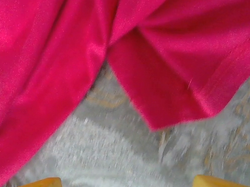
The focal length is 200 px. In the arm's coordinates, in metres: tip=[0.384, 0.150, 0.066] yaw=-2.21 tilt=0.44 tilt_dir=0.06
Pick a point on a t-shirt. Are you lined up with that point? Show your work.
T-shirt: pixel (40, 67)
Where the gripper would land: (146, 153)
Offset right in the image ≈ -0.078 m
Offset up in the image ≈ 0.064 m
Image right, in the arm's axes = (cos(yaw), sin(yaw)) = (cos(-2.21), sin(-2.21)) = (-0.597, -0.803)
Image up, in the arm's axes = (-sin(yaw), cos(yaw)) = (0.803, -0.597)
Move = offset right · image right + offset up · image up = -0.078 · (-0.597, -0.803) + 0.064 · (0.803, -0.597) = (0.098, 0.024) m
New position = tip + move = (0.384, 0.150) + (0.098, 0.024) = (0.482, 0.174) m
Length of the move = √(0.098² + 0.024²) = 0.101 m
Lined up (within 0.02 m)? 0.101 ≥ 0.02, so no
